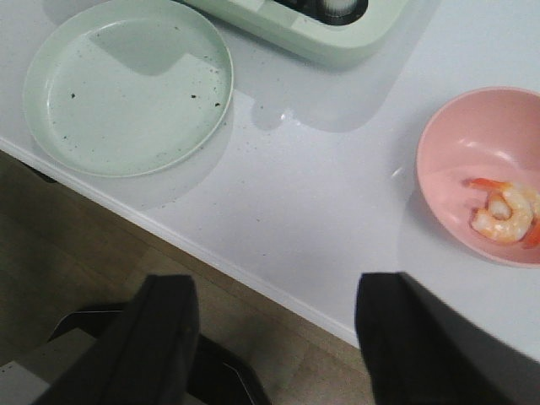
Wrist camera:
**Question:** What's the z-distance of the spot at [378, 386] from the camera?
**Answer:** around 9.3 cm

**Question:** What's the z-distance of the pink bowl at [460, 136] from the camera?
**Answer:** around 33.9 cm

**Question:** What's the z-distance of the spot at [515, 283] from the camera?
**Answer:** around 32.3 cm

**Question:** What's the z-distance of the spot at [231, 124] from the camera?
**Answer:** around 37.3 cm

**Question:** What's the z-distance of the spot at [516, 75] from the camera?
**Answer:** around 38.4 cm

**Question:** What's the z-distance of the spot at [535, 160] from the camera?
**Answer:** around 33.5 cm

**Question:** Range to the spot at [180, 99]?
**Answer:** around 37.8 cm

**Question:** Distance of the spot at [128, 155] from the lens?
**Answer:** around 36.0 cm

